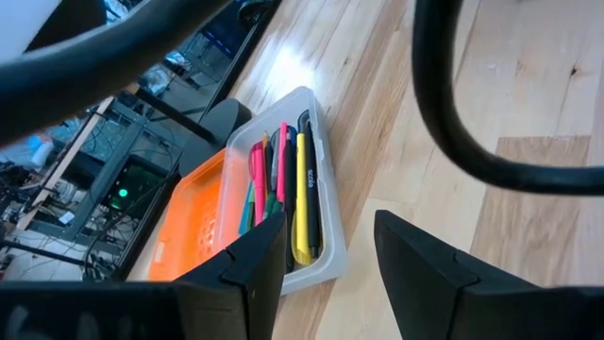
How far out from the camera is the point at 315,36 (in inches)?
18.54

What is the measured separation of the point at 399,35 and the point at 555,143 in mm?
207

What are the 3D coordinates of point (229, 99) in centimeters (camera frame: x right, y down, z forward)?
(-12.3, -12.2, 50.7)

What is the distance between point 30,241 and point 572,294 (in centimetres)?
328.9

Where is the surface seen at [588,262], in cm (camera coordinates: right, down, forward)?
(14.1, 4.4, 15.0)

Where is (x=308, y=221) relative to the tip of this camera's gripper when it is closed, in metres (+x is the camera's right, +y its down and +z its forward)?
(-0.007, 0.023, 0.158)

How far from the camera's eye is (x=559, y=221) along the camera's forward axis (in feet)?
0.540

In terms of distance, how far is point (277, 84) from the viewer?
476 mm

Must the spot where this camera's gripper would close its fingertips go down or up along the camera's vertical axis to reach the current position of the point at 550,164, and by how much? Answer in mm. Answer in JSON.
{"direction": "up", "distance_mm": 24}

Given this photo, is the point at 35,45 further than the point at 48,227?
No

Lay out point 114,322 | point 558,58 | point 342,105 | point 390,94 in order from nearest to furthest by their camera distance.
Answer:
point 114,322, point 558,58, point 390,94, point 342,105

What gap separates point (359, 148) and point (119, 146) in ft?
10.219

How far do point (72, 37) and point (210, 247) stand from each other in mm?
278

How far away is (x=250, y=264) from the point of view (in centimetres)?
6.7

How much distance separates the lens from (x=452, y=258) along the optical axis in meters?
0.069

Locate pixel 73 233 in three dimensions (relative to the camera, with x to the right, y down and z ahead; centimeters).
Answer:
(-194.7, 51.1, 254.9)

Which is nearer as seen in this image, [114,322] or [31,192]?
[114,322]

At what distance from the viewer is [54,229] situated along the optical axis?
98.26 inches

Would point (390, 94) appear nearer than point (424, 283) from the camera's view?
No

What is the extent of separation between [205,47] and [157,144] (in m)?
1.192

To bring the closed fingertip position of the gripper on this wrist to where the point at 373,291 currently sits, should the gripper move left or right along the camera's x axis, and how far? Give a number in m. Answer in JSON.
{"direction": "right", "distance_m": 0.038}

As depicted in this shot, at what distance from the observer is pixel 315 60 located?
1.422 feet

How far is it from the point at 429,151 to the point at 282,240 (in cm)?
18.4

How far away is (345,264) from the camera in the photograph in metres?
0.232

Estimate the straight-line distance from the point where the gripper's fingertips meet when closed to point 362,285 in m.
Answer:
0.132

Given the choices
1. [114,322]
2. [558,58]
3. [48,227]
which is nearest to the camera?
[114,322]

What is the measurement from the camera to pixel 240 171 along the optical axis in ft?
1.230
